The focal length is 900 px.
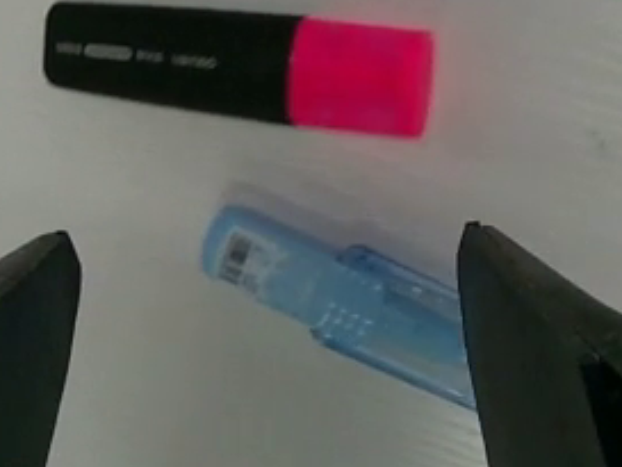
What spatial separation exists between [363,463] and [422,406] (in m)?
0.024

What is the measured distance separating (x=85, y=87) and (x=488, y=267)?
0.147m

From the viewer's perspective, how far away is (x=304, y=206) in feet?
0.778

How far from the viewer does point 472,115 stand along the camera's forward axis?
0.719ft

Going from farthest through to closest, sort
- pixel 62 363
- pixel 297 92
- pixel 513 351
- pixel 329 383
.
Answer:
1. pixel 329 383
2. pixel 297 92
3. pixel 62 363
4. pixel 513 351

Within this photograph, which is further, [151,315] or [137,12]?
[151,315]

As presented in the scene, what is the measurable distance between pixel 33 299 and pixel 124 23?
123 mm

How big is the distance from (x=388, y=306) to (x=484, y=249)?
0.305 feet

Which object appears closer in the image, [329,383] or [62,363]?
[62,363]

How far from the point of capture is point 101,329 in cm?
26.3

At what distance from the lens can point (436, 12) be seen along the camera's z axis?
216 millimetres

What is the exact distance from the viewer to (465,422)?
9.32 inches

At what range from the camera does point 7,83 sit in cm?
25.6

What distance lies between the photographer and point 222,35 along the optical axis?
219 millimetres

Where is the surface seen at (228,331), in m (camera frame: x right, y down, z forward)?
(-0.023, 0.026, 0.251)

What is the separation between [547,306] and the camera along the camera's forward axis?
0.351 feet

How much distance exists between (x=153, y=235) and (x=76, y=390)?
55mm

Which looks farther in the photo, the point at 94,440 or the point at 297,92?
the point at 94,440

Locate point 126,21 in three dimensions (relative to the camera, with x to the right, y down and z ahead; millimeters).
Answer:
(-48, -55, 229)

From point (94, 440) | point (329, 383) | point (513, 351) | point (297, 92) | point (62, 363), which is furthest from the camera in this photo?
point (94, 440)

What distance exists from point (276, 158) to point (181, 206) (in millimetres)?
31

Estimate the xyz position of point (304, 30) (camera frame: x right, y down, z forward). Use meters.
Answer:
(-0.002, -0.049, 0.214)

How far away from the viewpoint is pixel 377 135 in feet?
0.741
